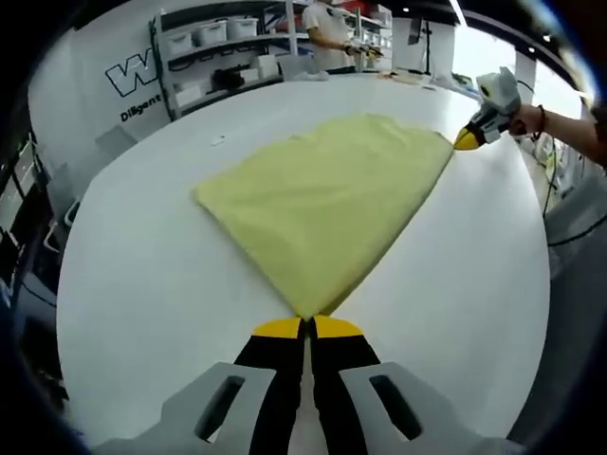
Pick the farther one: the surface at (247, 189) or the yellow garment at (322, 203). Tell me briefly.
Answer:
The surface at (247, 189) is the more distant one.
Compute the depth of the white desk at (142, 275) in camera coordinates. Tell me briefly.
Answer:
Roughly 15.1 cm.
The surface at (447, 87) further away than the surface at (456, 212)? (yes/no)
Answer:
Yes
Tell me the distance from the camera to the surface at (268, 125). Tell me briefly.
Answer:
Estimated at 37.3 cm.
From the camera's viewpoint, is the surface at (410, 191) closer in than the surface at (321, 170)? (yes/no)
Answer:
Yes
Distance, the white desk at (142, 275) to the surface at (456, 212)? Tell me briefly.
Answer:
Roughly 33.8 cm.
